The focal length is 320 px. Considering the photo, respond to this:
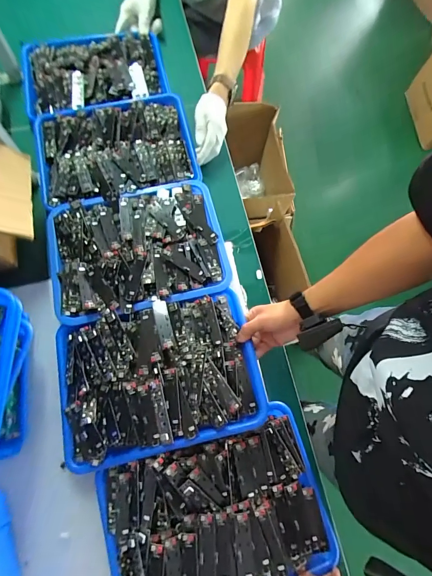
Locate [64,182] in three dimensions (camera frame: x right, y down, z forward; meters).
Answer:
(-0.310, -0.215, 0.649)

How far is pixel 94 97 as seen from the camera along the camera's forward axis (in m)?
0.710

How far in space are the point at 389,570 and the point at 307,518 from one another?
0.392ft

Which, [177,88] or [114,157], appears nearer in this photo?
[114,157]

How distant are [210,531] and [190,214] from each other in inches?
20.62

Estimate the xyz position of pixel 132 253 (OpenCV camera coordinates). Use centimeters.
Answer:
(-15.7, -6.5, 59.8)

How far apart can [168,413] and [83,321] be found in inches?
8.60

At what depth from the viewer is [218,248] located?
62.0 centimetres

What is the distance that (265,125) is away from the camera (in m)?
1.201

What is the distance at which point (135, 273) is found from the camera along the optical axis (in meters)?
0.589

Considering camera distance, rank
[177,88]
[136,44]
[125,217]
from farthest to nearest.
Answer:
[177,88]
[136,44]
[125,217]

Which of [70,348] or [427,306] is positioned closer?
[427,306]

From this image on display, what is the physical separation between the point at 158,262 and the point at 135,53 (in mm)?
548

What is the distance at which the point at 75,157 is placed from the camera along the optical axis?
0.660 meters

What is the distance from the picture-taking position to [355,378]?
0.451 meters

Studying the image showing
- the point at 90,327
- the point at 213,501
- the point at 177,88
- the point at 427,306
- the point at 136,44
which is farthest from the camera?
the point at 177,88

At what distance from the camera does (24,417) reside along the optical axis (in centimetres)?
53.4

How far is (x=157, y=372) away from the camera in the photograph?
52.5cm

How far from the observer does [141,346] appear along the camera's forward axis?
0.540m

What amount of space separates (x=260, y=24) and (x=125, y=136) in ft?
3.003

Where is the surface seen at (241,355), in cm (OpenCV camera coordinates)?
(4.4, 11.5, 54.5)

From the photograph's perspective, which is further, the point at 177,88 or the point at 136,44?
the point at 177,88

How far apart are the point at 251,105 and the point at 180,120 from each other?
533 mm
